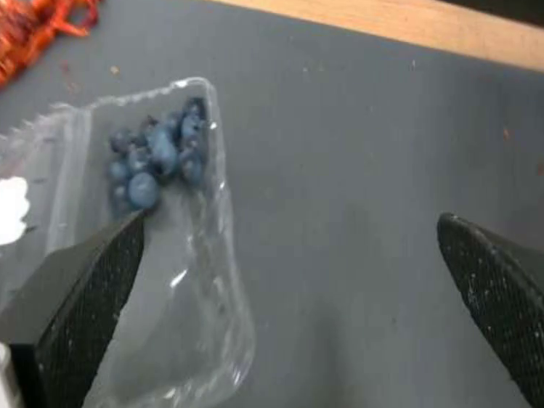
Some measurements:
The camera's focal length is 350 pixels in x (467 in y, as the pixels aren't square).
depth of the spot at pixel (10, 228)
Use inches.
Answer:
8.3 in
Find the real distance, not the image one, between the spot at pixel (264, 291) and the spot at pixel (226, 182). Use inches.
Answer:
3.2 in
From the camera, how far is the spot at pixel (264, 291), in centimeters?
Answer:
21.6 cm
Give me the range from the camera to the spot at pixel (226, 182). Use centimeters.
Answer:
26.8 cm
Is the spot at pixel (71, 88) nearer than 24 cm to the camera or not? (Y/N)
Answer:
N
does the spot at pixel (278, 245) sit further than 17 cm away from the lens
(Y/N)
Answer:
Y
